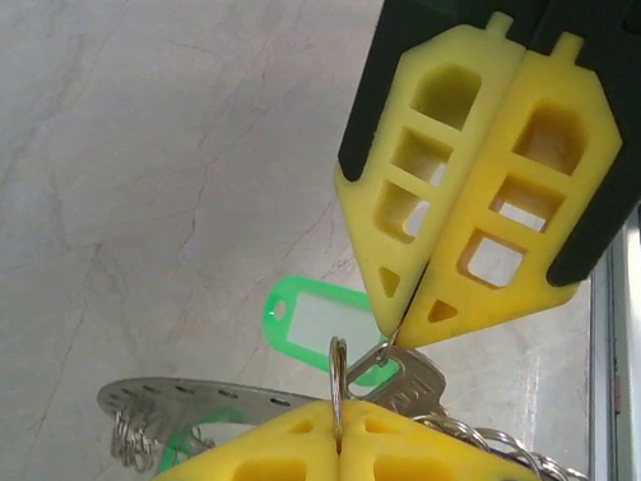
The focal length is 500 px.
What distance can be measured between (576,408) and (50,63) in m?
0.415

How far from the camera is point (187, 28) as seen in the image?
0.404m

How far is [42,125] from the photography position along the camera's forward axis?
1.113 ft

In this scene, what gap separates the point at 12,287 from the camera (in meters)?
0.273

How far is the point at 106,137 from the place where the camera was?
336 millimetres

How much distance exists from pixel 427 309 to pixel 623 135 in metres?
0.045

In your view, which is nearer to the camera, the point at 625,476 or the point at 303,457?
the point at 303,457

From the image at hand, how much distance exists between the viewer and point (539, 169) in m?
0.080

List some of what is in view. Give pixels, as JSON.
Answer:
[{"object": "small split ring", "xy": [339, 374]}, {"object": "silver key", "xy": [418, 380]}, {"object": "green tag", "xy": [311, 323]}]

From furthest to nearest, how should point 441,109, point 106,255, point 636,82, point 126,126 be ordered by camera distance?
point 126,126
point 106,255
point 441,109
point 636,82

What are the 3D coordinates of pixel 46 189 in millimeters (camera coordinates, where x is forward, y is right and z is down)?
(310, -168, -31)

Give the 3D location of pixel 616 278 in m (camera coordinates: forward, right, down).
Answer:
(0.294, 0.178, 0.023)

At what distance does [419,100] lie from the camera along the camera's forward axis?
3.52 inches

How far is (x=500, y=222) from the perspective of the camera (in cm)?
8.6

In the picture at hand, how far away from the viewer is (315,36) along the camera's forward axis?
40.7 centimetres

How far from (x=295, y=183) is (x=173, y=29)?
186 millimetres

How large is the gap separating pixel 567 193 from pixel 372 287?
41mm

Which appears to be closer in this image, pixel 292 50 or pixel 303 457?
pixel 303 457
